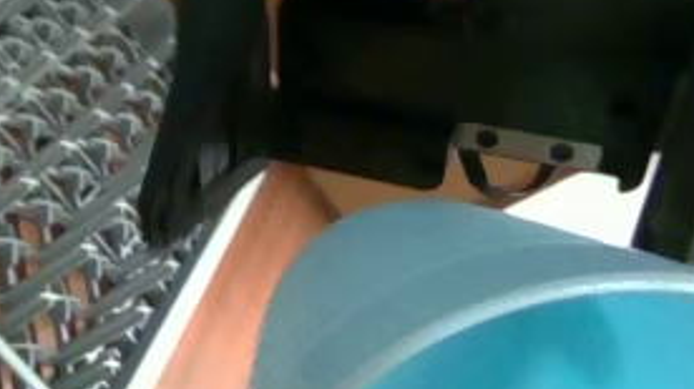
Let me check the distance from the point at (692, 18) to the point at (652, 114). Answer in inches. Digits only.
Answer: 1.1
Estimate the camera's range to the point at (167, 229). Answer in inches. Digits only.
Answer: 6.7
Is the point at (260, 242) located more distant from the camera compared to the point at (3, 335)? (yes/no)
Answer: yes
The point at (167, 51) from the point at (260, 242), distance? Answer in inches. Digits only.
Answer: 8.3
